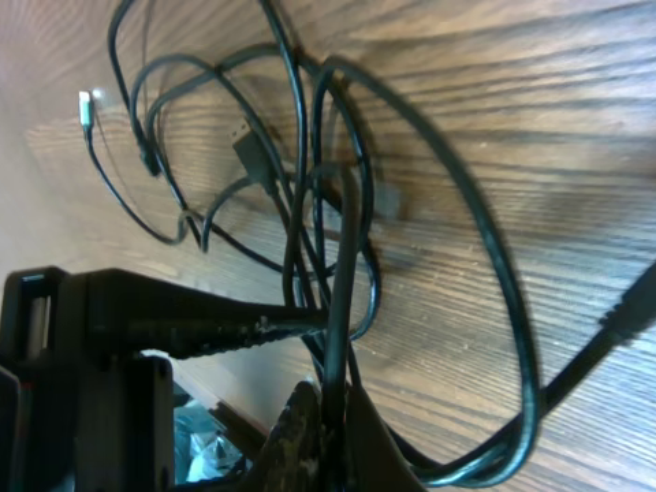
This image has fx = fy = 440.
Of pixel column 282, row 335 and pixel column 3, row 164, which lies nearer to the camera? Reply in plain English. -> It looks like pixel column 282, row 335 is nearer.
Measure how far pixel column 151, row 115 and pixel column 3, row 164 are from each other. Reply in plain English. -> 0.56 metres or so.
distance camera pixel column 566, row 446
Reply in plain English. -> Roughly 0.18 metres from the viewpoint.
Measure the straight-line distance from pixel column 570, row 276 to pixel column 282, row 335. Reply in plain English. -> That's roughly 0.10 metres.
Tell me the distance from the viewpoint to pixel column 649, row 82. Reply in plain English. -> Maybe 0.10 metres.
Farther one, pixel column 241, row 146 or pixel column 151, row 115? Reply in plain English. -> It's pixel column 151, row 115.
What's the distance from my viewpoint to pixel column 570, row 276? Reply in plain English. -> Estimated at 0.14 metres.
